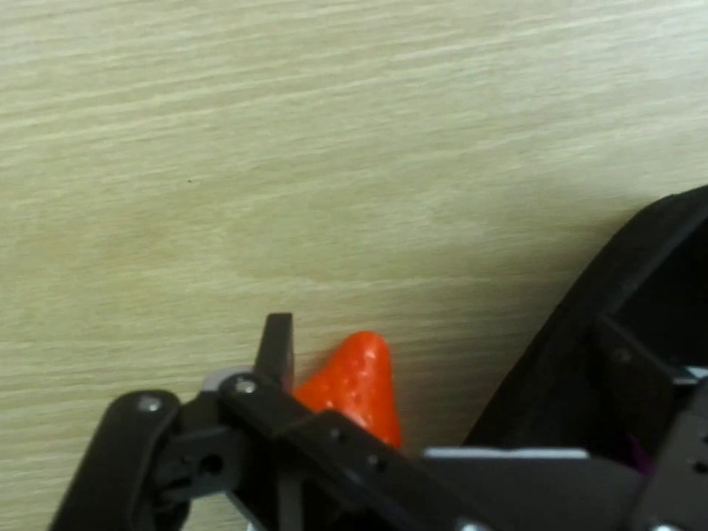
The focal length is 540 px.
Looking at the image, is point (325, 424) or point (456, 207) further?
point (456, 207)

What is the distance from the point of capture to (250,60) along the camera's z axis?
0.635ft

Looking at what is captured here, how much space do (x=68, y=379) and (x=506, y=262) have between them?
0.177 metres

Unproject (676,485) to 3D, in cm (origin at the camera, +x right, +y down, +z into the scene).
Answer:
(4.7, 3.2, 8.0)

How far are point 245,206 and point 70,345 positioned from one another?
8.7 cm

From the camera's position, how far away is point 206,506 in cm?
22.2

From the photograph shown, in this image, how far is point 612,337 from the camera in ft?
0.486

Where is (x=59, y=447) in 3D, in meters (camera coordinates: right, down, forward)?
(-0.117, 0.072, 0.213)

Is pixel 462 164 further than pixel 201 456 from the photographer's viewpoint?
Yes

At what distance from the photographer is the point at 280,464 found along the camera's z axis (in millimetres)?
95

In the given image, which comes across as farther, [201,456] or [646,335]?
[646,335]

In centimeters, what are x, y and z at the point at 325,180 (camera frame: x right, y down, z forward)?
(-1.1, -3.2, 20.3)

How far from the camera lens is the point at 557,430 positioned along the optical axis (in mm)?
221

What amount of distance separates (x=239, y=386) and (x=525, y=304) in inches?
5.54

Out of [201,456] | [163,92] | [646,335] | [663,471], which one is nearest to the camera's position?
[663,471]

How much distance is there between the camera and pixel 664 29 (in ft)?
0.671

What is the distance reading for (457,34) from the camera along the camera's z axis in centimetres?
19.8

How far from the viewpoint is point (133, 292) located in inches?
8.06

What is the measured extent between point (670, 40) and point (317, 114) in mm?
135

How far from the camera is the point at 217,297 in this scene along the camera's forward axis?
0.681 ft

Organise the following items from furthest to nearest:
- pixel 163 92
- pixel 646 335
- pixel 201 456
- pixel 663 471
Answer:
pixel 646 335
pixel 163 92
pixel 201 456
pixel 663 471

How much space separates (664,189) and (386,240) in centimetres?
11.2

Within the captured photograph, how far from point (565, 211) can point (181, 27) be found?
15.8 centimetres
